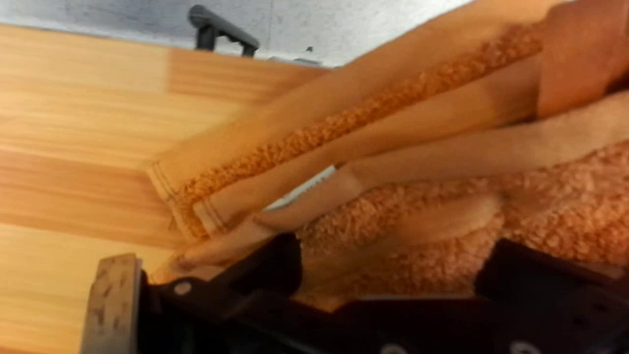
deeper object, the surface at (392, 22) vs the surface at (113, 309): The surface at (392, 22).
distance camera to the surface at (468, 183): 118 mm.
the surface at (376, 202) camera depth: 124 mm.
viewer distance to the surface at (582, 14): 99 mm.
